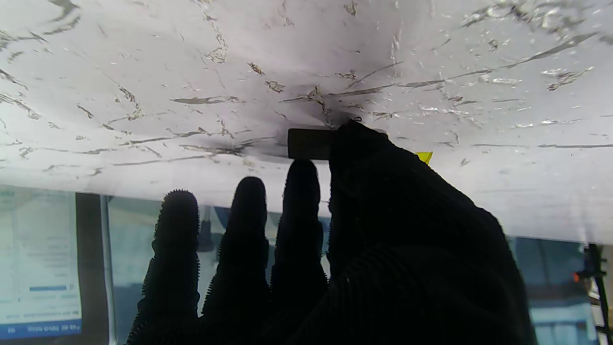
[request] depth from camera for the spot at column 149, row 202
(A) 0.315 metres (B) 0.497 metres
[reply] (B) 0.497 metres
[request] is the spot at column 166, row 29 more distant from the lens than the spot at column 503, row 167
(A) No (B) Yes
[reply] (A) No
[request] What depth would a depth sensor at the camera report for the spot at column 596, row 65?
(A) 0.035 metres (B) 0.068 metres
[reply] (B) 0.068 metres
[request] Can you tell how far the spot at column 333, row 113 is from the camera?
(A) 0.010 metres (B) 0.022 metres (C) 0.047 metres (D) 0.102 metres
[reply] (D) 0.102 metres
[request] How far is the spot at column 78, row 150 from me, looking through this camera?
(A) 0.299 metres (B) 0.165 metres
[reply] (B) 0.165 metres
[request] How far is the spot at column 596, row 65 located from the spot at column 166, row 29?
(A) 0.056 metres (B) 0.028 metres (C) 0.114 metres (D) 0.230 metres
[reply] (C) 0.114 metres
[request] What distance is the spot at column 588, row 188 from the camera at?
(A) 0.088 metres (B) 0.175 metres
[reply] (B) 0.175 metres
[request] Could you work out the distance between the spot at column 588, row 188 and the spot at column 78, row 150?
(A) 0.088 metres (B) 0.339 metres (C) 0.173 metres (D) 0.664 metres
[reply] (B) 0.339 metres
